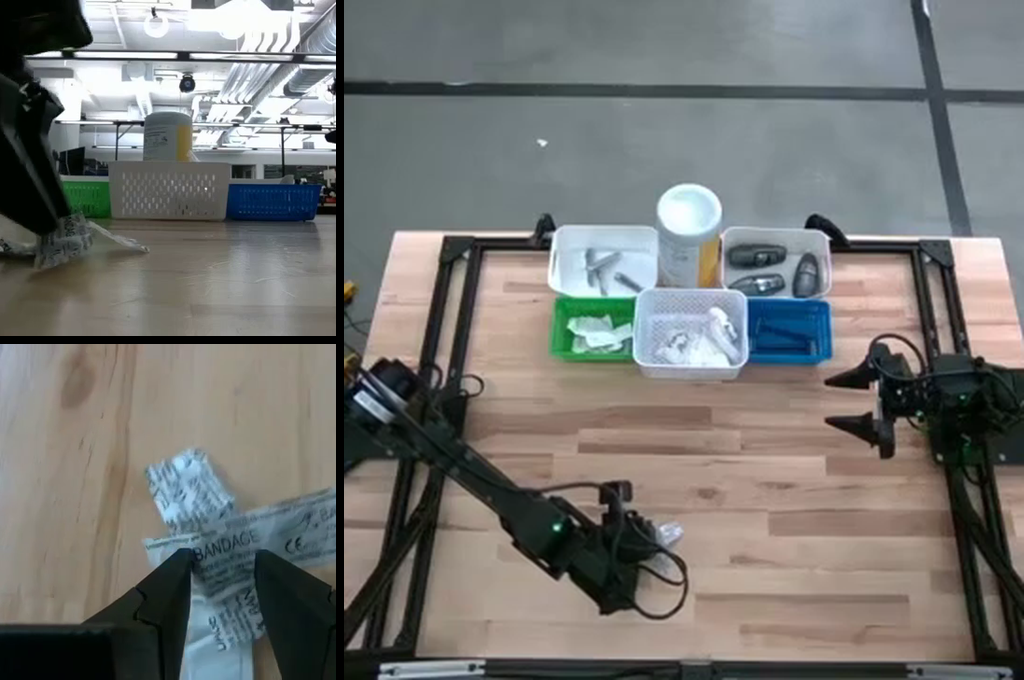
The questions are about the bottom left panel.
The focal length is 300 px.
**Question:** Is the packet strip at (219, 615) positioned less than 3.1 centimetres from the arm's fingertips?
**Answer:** yep

